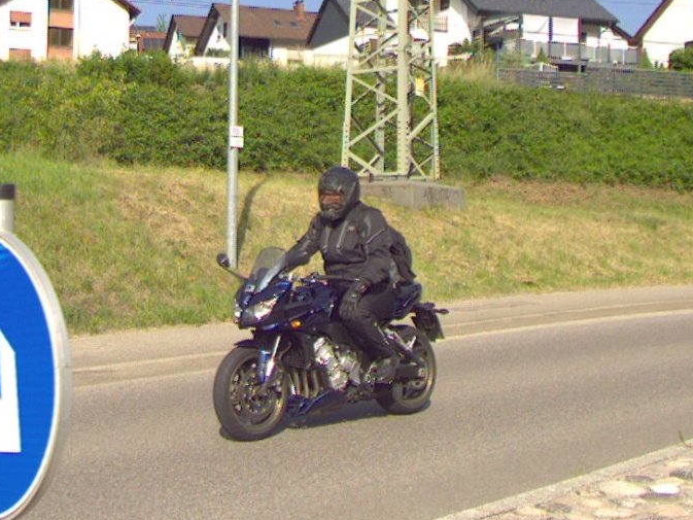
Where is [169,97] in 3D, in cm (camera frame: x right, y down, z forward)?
(-668, -591, 3758)

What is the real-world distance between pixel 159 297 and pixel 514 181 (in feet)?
103

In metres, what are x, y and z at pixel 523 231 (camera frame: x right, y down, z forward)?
(3.20, -0.56, 20.07)

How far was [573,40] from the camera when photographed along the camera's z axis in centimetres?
5888

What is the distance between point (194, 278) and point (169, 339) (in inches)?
113

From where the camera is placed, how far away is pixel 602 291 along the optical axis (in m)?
16.5

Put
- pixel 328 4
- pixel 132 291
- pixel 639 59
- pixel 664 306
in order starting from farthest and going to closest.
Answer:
pixel 639 59 → pixel 328 4 → pixel 664 306 → pixel 132 291

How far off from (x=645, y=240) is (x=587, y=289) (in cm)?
639

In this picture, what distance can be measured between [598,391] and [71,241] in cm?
607

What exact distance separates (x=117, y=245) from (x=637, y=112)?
4004cm

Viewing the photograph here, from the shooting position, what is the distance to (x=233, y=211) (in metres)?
14.3

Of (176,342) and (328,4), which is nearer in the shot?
(176,342)

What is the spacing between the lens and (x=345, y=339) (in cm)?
728

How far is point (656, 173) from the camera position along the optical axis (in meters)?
44.7

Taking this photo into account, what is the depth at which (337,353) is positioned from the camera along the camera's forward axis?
23.1ft

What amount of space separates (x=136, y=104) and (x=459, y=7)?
1184 inches

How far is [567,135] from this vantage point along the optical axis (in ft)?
148

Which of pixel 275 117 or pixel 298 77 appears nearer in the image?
pixel 275 117

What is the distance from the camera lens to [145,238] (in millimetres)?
12270

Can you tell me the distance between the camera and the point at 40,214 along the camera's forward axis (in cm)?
1149

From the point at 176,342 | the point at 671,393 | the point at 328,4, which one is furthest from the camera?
the point at 328,4

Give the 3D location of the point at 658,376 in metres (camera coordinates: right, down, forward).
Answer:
(2.42, 0.87, 8.87)

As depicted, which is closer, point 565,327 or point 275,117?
point 565,327
